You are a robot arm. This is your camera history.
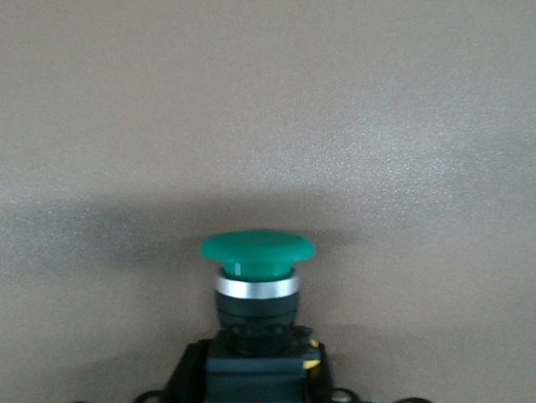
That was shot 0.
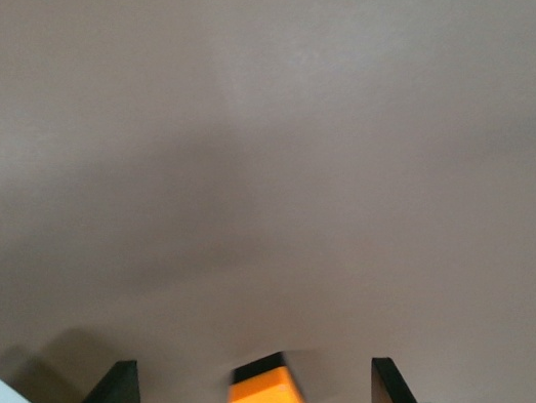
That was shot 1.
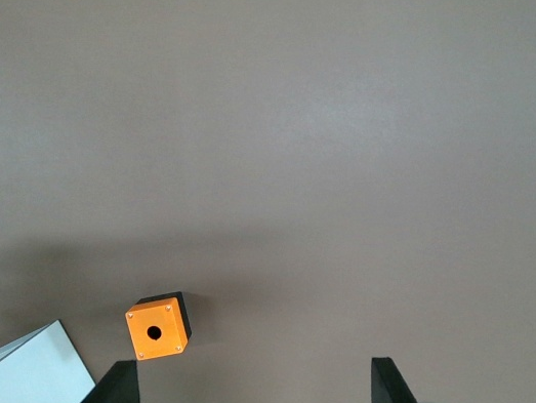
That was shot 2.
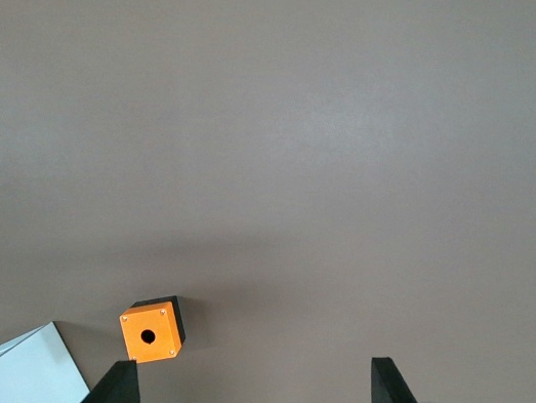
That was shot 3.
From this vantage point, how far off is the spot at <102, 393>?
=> 4.9 inches.
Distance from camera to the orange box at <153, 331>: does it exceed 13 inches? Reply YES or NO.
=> YES.
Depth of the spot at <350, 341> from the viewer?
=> 25.4 inches.
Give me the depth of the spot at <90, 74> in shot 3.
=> 24.7 inches.
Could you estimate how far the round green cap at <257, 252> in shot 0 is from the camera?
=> 5.2 inches.
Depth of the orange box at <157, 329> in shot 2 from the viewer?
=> 23.7 inches.
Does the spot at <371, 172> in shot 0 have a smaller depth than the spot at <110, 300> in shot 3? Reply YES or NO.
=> YES.
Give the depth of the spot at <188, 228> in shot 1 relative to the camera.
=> 18.3 inches.
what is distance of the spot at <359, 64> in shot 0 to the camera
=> 6.0 inches.
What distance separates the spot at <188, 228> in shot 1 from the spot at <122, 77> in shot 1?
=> 6.9 inches.
